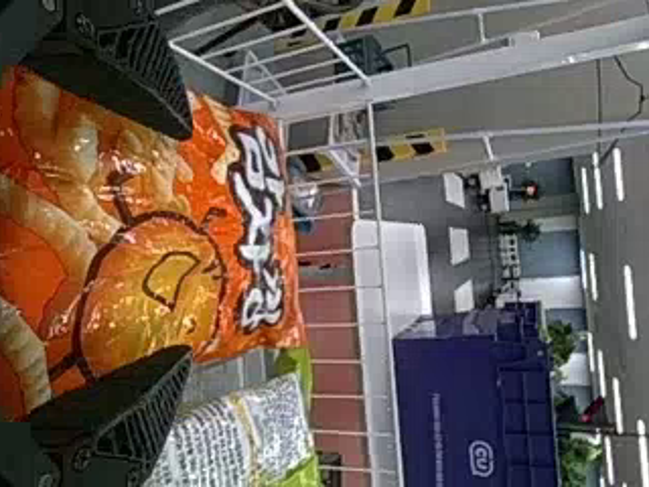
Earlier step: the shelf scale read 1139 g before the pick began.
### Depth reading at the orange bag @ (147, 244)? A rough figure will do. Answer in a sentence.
In this image, the depth of the orange bag @ (147, 244) is roughly 174 mm.

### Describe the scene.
A black two-fingered gripper is at a shiny orange snack bag with Korean lettering and a cartoon face, beside a white wire rack. The view is turned sideways, with a silvery and green package near the bag. Behind are a dark blue crate with a CU logo, black-and-yellow striped tape, plants and rows of ceiling lights.

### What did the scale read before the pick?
The shelf scale read 1139 g.

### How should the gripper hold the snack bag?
Grip it gently but securely, since squeezing too hard could crush the contents or burst the bag.

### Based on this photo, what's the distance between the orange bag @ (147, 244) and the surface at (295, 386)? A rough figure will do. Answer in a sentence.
The orange bag @ (147, 244) and the surface at (295, 386) are 145 mm apart.

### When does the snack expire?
I can't tell, as no expiry date can be read in the photo.

